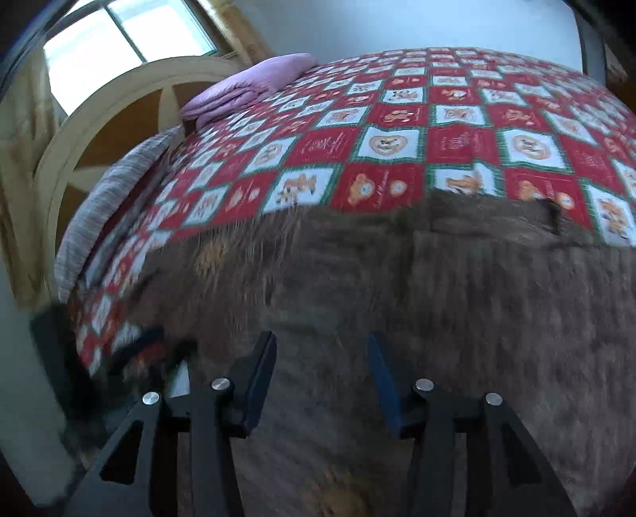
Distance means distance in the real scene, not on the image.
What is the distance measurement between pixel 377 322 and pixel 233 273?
150 millimetres

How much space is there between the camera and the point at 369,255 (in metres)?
0.18

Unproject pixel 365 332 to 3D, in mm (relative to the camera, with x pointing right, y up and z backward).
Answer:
(29, -38, -152)

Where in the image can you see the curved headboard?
[103,131]

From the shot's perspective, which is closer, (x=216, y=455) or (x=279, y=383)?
(x=216, y=455)

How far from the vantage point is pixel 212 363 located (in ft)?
0.59

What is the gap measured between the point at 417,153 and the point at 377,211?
0.10m

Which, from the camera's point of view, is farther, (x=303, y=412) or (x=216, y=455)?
(x=303, y=412)

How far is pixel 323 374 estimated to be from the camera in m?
0.15

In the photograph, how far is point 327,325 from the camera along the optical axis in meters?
0.17

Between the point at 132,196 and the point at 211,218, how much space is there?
1.486 feet

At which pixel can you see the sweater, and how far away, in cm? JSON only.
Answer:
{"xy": [437, 286], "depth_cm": 14.5}

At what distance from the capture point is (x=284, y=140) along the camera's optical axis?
14.71 inches

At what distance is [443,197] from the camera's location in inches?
7.25

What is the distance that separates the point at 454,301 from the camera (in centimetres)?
13.4

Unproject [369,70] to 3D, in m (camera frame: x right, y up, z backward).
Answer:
(0.145, 0.595, -0.524)

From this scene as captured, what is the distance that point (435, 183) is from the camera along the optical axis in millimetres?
212

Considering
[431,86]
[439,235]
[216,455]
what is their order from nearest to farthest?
[216,455] < [439,235] < [431,86]

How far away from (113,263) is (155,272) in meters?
0.30
